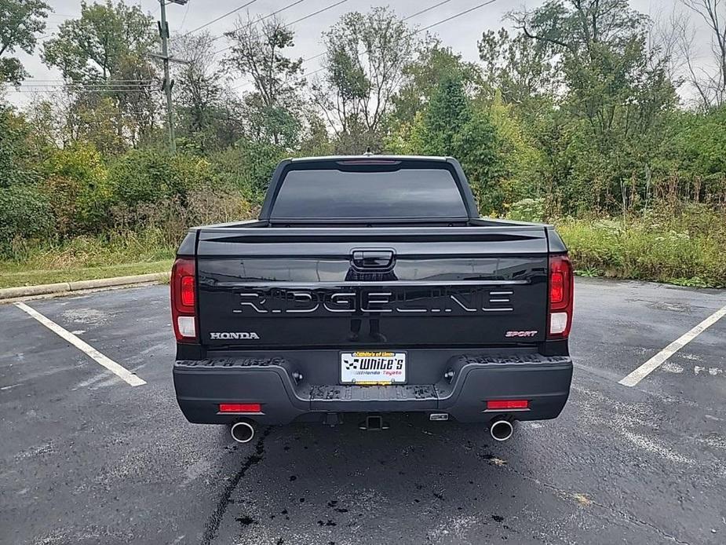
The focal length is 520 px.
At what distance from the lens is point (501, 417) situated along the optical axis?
258 cm

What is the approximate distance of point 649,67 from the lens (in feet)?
57.4

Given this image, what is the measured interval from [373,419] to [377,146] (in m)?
29.9

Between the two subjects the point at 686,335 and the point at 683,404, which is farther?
the point at 686,335

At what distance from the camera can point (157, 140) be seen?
1046 inches

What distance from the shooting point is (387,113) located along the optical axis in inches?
1251

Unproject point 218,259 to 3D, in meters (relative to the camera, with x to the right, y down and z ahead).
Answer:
(-0.70, -0.06, 2.49)

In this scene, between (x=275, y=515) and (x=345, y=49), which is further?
(x=345, y=49)

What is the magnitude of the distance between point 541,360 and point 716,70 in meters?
25.4

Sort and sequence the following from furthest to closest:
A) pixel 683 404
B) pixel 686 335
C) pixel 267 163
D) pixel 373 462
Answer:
pixel 267 163, pixel 686 335, pixel 683 404, pixel 373 462

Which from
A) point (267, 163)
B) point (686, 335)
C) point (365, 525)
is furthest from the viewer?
point (267, 163)

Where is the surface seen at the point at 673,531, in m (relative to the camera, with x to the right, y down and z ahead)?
(1.46, 1.21, 2.42)

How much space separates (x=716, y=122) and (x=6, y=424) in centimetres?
1958

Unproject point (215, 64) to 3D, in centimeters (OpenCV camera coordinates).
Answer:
(-836, -1181, 2919)

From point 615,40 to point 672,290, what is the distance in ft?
52.0

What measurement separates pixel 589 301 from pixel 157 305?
6.67 m

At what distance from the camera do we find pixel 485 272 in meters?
2.49

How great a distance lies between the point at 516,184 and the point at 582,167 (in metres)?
3.01

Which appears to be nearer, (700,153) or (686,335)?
(686,335)

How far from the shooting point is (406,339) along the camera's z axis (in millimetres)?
2561

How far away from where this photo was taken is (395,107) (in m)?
31.9

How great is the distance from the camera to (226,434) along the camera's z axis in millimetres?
3486

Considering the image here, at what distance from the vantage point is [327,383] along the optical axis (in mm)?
2617
